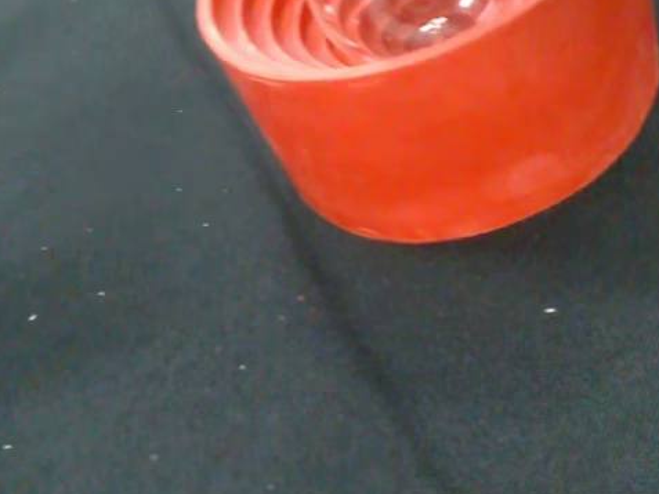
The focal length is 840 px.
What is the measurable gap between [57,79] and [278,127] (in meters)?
0.15

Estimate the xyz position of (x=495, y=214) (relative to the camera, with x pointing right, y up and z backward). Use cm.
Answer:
(3.4, 0.7, -17.5)

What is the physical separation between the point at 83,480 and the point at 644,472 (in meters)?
0.11

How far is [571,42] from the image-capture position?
0.15m

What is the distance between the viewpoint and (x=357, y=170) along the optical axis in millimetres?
171

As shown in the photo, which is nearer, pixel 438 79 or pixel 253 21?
pixel 438 79

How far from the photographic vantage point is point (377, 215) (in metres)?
0.18

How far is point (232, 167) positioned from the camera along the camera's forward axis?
226 millimetres

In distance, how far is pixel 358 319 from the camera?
178 millimetres

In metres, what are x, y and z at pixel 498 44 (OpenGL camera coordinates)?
(0.029, 0.035, -0.146)

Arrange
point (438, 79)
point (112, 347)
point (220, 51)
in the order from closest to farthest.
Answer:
point (438, 79) < point (220, 51) < point (112, 347)

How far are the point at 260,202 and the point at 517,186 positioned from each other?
7.0 centimetres

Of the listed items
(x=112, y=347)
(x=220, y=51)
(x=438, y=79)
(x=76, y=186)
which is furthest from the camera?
(x=76, y=186)

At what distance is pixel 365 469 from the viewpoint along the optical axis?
0.513 ft

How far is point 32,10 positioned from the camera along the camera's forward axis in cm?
33.3

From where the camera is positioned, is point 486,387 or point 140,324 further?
point 140,324

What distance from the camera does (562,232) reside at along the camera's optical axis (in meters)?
0.17

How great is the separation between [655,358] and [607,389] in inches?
0.40

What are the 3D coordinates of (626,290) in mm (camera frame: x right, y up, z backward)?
(56, -8, -159)

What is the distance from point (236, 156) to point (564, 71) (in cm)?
10.0

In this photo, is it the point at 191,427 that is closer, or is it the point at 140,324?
the point at 191,427

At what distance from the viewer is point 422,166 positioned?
0.541 ft

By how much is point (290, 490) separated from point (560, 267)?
6.8 cm
